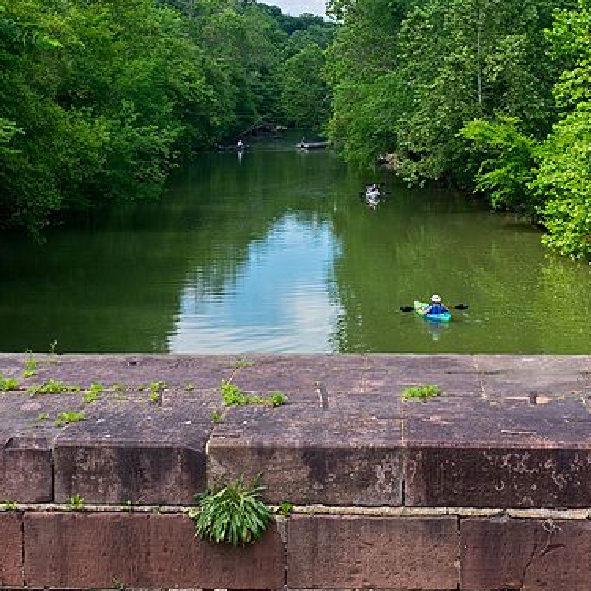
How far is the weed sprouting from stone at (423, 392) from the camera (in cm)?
471.1
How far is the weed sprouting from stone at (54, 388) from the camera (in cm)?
491.0
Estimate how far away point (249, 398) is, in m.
4.66
